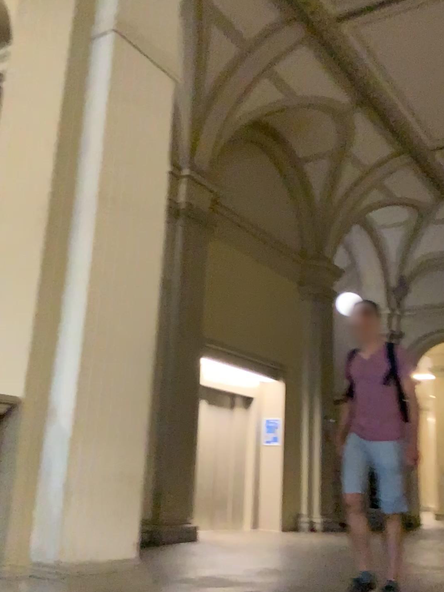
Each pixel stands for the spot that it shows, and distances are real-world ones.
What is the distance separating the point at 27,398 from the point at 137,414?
0.57m

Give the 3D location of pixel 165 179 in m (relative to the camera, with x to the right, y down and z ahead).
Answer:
(-0.34, -0.71, 4.09)

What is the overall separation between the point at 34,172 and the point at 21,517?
177 centimetres

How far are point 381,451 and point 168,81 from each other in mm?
2663

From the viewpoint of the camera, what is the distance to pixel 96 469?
11.0 ft

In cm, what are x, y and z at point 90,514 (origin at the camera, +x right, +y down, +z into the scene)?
(-64, 106, 329)

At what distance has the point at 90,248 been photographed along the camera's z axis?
11.7 ft

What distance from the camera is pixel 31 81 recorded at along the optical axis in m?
3.91

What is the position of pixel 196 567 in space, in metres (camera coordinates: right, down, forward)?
(-0.18, 1.99, 4.93)

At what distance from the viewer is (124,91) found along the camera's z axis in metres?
3.86

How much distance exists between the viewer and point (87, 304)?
3.50 meters

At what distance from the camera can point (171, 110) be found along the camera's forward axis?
4282 millimetres

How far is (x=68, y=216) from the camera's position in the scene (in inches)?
142

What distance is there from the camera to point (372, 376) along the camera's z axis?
4278mm

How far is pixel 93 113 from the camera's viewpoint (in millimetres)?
3731
